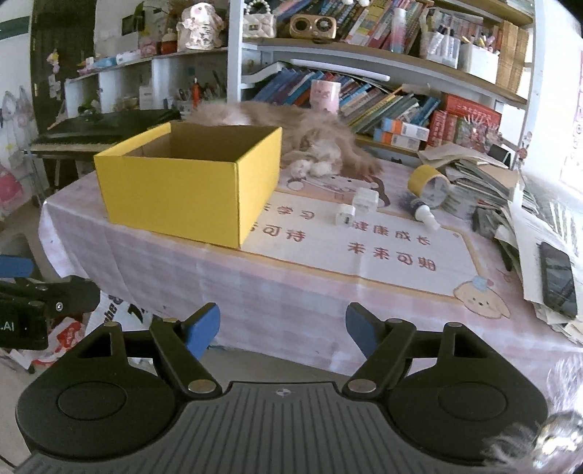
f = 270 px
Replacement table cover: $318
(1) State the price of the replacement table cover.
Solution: $318
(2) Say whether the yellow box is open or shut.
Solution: The yellow box is open at the top.
(3) Is point (261, 92) farther from the camera than the bookshelf at (364, 52)?
Solution: Yep.
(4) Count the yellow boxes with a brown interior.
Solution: There is one.
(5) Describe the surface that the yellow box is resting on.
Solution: It is on a table with a light, patterned covering.
